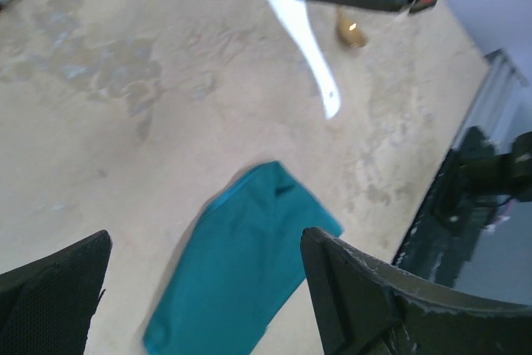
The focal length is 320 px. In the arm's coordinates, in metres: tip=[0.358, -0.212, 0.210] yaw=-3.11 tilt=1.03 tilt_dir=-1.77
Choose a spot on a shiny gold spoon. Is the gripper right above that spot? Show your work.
Shiny gold spoon: at (354, 38)
Where the gripper would land: (152, 232)
Offset right in the image ≈ 0.274 m
Offset up in the image ≈ 0.274 m
Image right, in the arm's axes = (cos(yaw), sin(yaw)) = (cos(-3.11), sin(-3.11)) = (-1.000, -0.032)
Image up, in the arm's axes = (-sin(yaw), cos(yaw)) = (0.032, -1.000)
Move = offset right × image right + offset up × image up = 0.274 × (-1.000, -0.032) + 0.274 × (0.032, -1.000) = (-0.265, -0.283) m
Target = tip + move = (0.358, -0.212) + (-0.265, -0.283) = (0.093, -0.495) m
Distance to move = √((-0.265)² + (-0.283)²) = 0.388 m
Lined up (within 0.02 m)? 0.388 ≥ 0.02, so no
